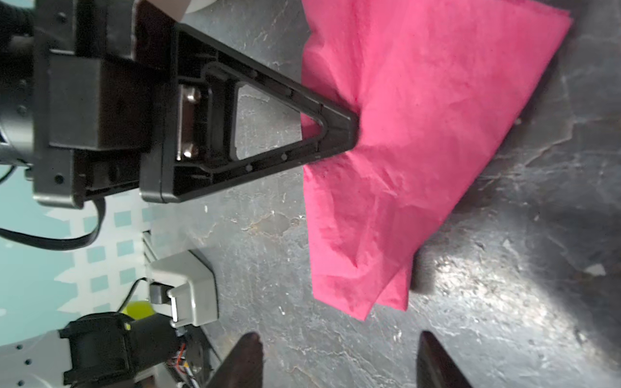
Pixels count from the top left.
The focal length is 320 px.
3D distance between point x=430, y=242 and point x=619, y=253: 6.2 cm
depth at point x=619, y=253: 8.4 cm
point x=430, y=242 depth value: 13.6 cm
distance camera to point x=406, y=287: 13.8 cm
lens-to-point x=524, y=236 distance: 10.4 cm
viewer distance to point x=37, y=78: 10.5 cm
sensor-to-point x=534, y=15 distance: 8.4 cm
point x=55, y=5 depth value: 10.0 cm
